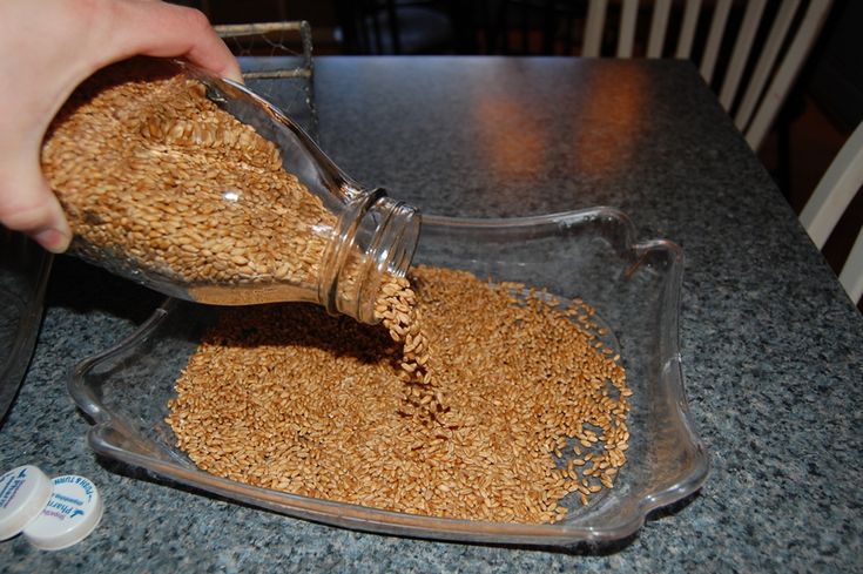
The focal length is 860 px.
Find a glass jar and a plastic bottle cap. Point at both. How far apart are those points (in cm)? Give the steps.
Glass jar: pixel (218, 196), depth ~ 36.4 cm
Plastic bottle cap: pixel (66, 514), depth ~ 36.6 cm
Offset in the image plane ~ 15.0 cm
Depth offset = 36.6 - 36.4 = 0.2 cm
Straight-line distance = sqrt(offset in the image plane**2 + depth offset**2) = sqrt(15.0**2 + 0.2**2) = 15.0 cm
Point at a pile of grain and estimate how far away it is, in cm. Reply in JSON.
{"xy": [386, 451], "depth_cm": 40.6}
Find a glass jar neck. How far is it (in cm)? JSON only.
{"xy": [366, 254], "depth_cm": 38.9}
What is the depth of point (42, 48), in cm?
31.7
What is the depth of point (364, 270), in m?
0.386
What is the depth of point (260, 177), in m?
0.377
